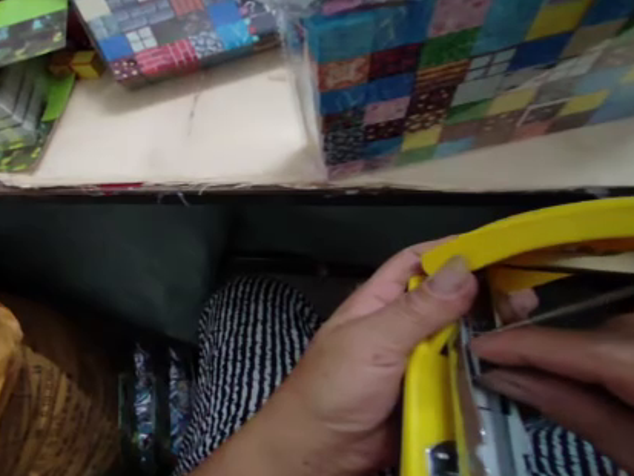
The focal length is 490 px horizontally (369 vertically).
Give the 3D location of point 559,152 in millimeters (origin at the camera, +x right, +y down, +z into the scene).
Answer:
(127, -64, 307)

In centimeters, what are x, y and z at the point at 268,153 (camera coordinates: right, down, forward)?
(-3.2, -7.3, 31.6)

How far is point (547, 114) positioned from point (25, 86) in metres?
0.35

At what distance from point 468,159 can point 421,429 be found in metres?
0.19

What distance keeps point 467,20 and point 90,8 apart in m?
0.25

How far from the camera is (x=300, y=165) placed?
0.31m

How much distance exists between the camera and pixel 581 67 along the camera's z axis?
0.25m

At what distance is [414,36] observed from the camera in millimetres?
187

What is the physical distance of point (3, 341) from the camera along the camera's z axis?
0.39 meters

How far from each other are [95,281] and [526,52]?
2.290 feet

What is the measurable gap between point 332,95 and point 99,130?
20.1cm

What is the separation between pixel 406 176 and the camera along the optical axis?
0.30m

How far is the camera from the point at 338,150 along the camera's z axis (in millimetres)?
265

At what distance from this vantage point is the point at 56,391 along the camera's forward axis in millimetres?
572

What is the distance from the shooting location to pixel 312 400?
0.696ft

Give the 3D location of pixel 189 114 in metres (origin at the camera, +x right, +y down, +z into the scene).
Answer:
(-0.090, -0.117, 0.331)

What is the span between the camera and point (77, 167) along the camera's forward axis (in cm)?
31.0

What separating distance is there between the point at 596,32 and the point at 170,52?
23.1 centimetres
